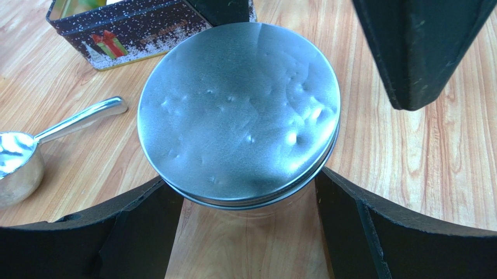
With the gripper as reference, the metal scoop at pixel [21, 159] sits to the left.
Distance from the claw tips to the silver lid at pixel [238, 107] is estimated at 63 millimeters.
Looking down the gripper's axis, the fingertips are behind the metal scoop at pixel [21, 159] by 16 millimeters.
